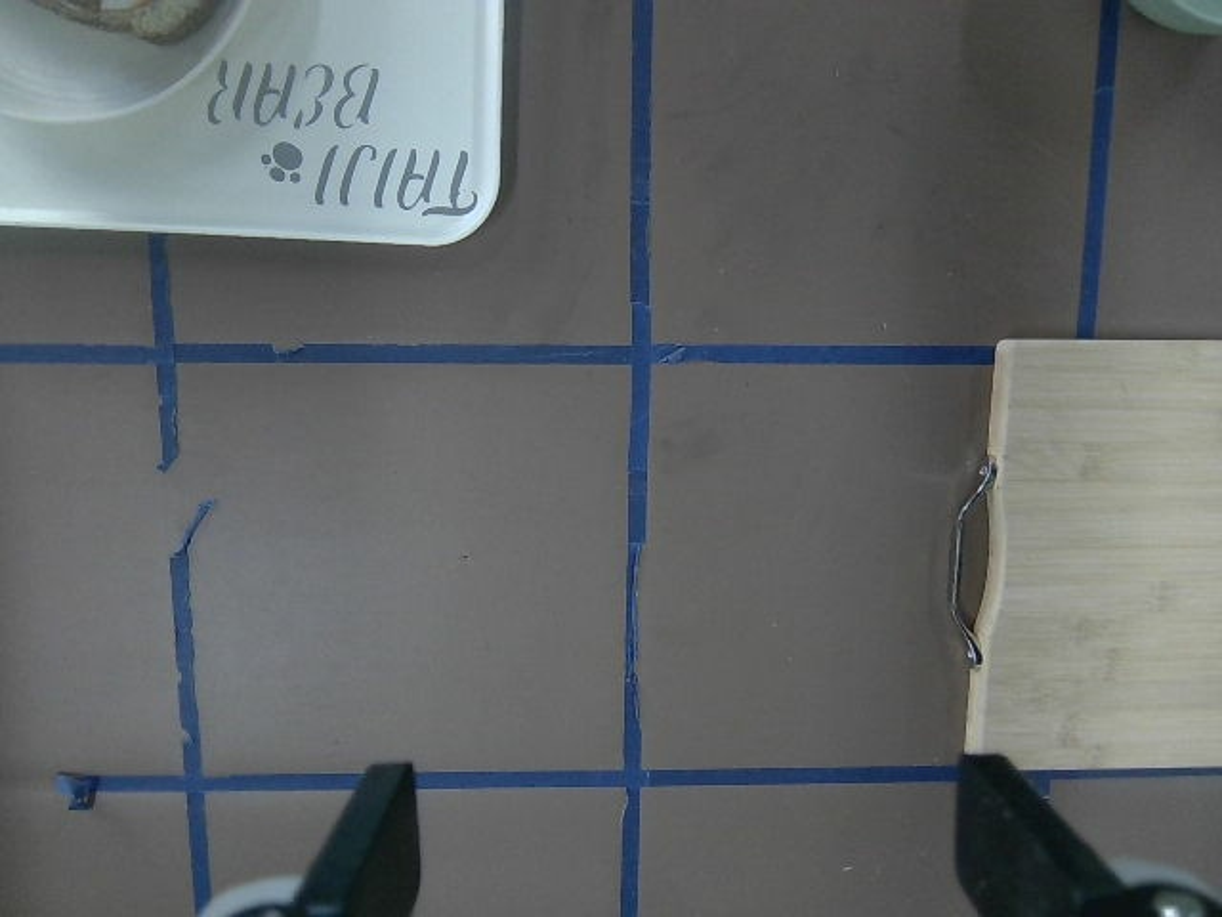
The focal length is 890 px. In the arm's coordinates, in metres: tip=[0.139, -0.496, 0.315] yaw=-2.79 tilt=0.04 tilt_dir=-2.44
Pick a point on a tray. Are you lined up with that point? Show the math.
Tray: at (340, 123)
Where the gripper would land: (616, 510)
Error right in the image ≈ -0.131 m
Error up in the image ≈ 0.199 m
Image right, in the arm's axes = (cos(yaw), sin(yaw)) = (cos(-2.79), sin(-2.79)) = (-0.939, -0.344)
Image up, in the arm's axes = (-sin(yaw), cos(yaw)) = (0.344, -0.939)
Move = error right × image right + error up × image up = -0.131 × (-0.939, -0.344) + 0.199 × (0.344, -0.939) = (0.191, -0.142) m
New position = tip + move = (0.139, -0.496) + (0.191, -0.142) = (0.330, -0.638) m
Distance to move = √(0.191² + (-0.142)²) = 0.238 m
Lined up (within 0.02 m)? 0.238 ≥ 0.02, so no
